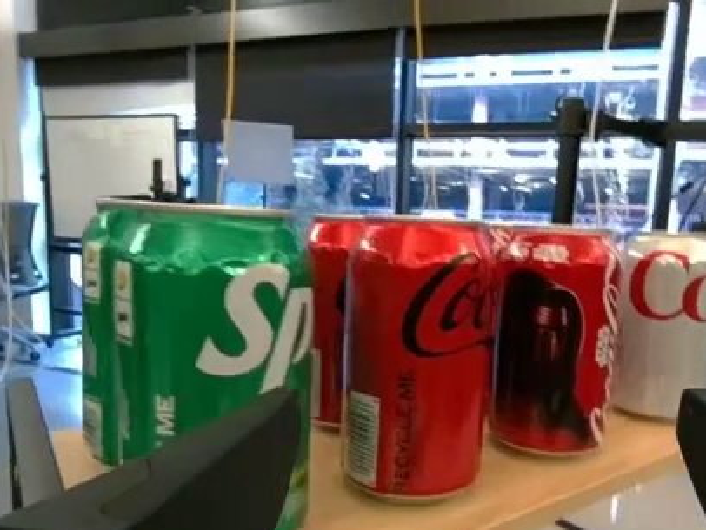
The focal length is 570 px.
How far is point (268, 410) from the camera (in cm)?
9.5
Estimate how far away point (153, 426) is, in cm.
17.7
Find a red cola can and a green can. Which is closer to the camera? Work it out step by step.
Red cola can: pixel (557, 259), depth ~ 28.1 cm
Green can: pixel (209, 263), depth ~ 17.2 cm
Compare the depths: 17.2 < 28.1
Closer: green can
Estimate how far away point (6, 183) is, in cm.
416.9
